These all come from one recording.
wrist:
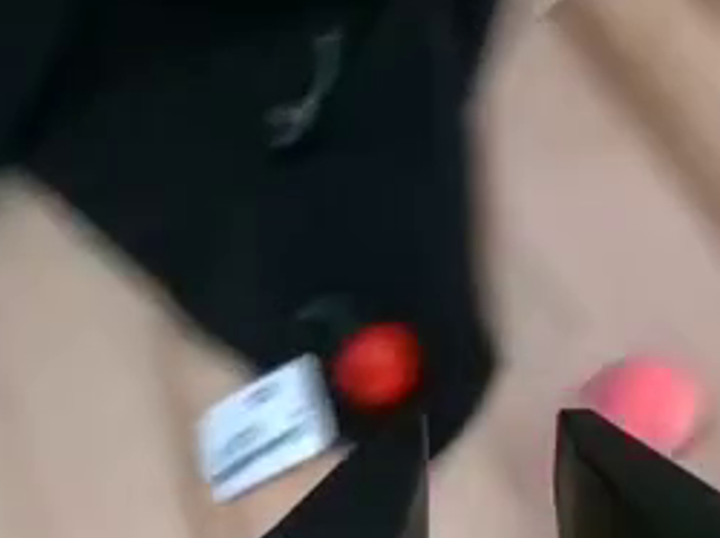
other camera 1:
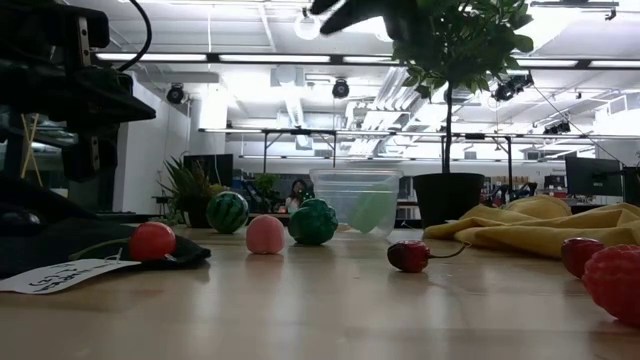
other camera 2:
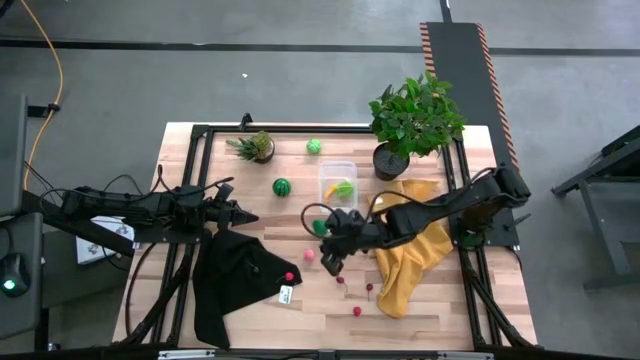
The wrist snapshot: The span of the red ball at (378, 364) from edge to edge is 1.2 inches.
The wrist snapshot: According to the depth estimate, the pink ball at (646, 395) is 10.6 inches from the camera.
